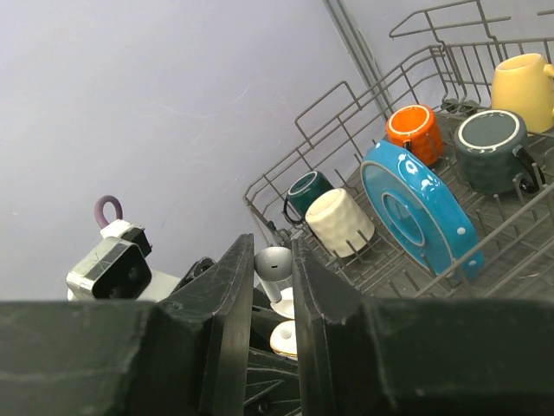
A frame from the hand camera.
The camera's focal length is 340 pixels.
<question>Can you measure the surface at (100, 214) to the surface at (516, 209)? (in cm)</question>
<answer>Roughly 52.4 centimeters.</answer>
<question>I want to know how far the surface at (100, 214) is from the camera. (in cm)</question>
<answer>Roughly 29.3 centimeters.</answer>
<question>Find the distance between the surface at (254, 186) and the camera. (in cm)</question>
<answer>Roughly 74.4 centimeters.</answer>
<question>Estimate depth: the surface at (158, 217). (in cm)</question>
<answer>Roughly 65.9 centimeters.</answer>
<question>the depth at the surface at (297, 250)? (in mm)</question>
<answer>Roughly 126 millimeters.</answer>
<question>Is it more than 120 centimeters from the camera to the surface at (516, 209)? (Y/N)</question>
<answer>N.</answer>
